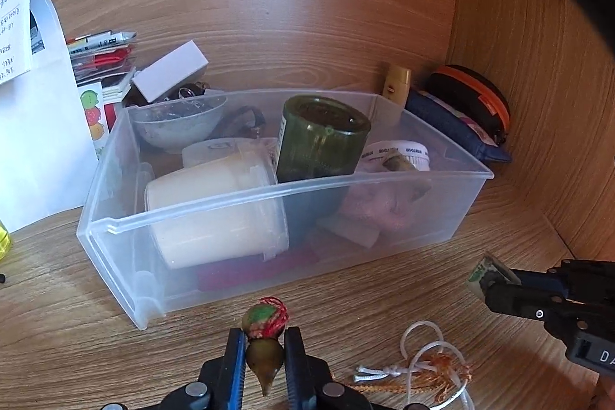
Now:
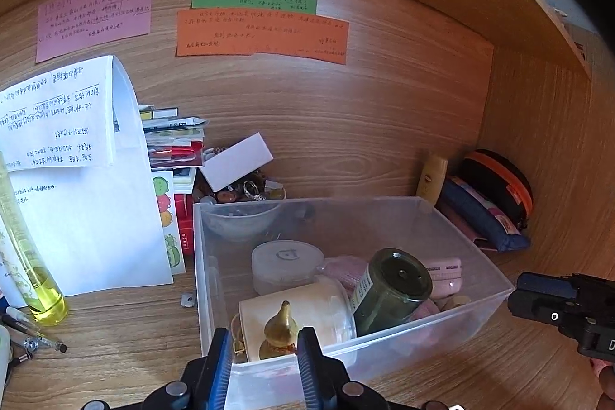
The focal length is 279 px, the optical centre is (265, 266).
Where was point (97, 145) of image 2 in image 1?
[17, 56]
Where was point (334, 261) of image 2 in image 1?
[268, 141]
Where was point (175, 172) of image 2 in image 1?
[104, 82]
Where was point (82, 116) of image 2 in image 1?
[6, 36]
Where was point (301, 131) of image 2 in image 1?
[244, 43]
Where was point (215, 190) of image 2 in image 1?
[149, 101]
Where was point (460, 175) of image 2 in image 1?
[427, 89]
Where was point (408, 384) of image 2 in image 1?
[374, 282]
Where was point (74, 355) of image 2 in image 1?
[11, 282]
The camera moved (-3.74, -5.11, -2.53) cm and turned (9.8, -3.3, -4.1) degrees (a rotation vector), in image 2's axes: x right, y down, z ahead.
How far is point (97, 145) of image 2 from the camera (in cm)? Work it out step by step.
Same point in image 1: (17, 56)
Lens distortion: too large to triangulate
Depth by eye ≈ 13.2 cm
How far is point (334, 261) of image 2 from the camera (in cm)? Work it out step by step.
Same point in image 1: (268, 141)
Lens distortion: too large to triangulate
Depth by eye ≈ 23.0 cm
